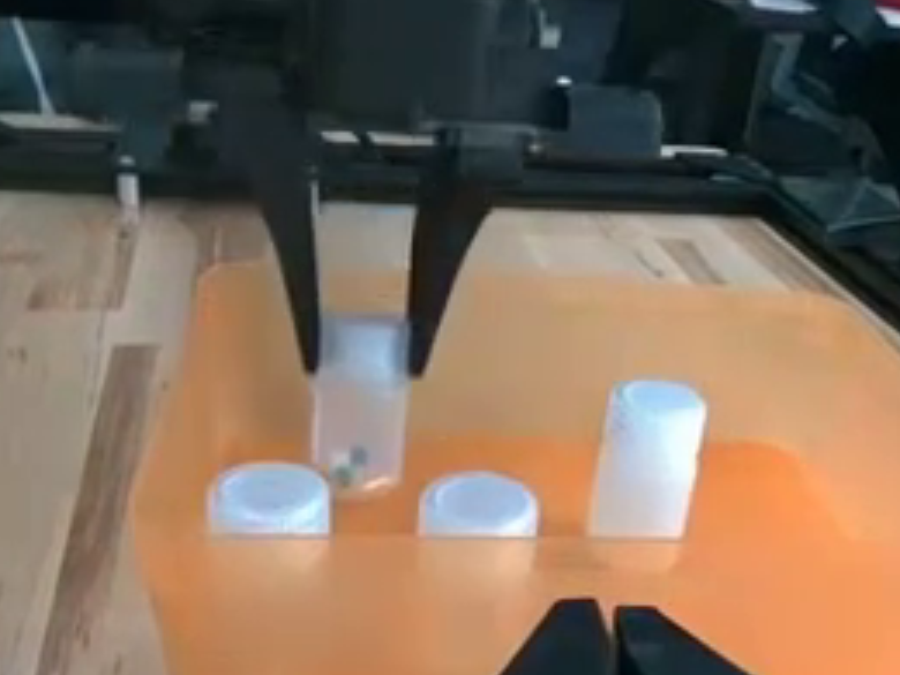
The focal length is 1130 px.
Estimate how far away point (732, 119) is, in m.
2.835
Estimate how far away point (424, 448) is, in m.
0.448
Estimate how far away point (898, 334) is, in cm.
61.9
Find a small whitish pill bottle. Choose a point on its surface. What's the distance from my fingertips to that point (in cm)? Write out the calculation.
Where the fingertips would meet: at (619, 646), depth ≈ 10.9 cm
Small whitish pill bottle: at (652, 420), depth ≈ 36.2 cm
Forward = object depth - fingertip depth = 36.2 - 10.9 = 25.3 cm
Right of the fingertips ≈ 3.5 cm
Down from the fingertips ≈ -2.9 cm
Distance = sqrt(forward^2 + right^2 + down^2) = sqrt(25.3^2 + 3.5^2 + (-2.9)^2) = 25.7 cm
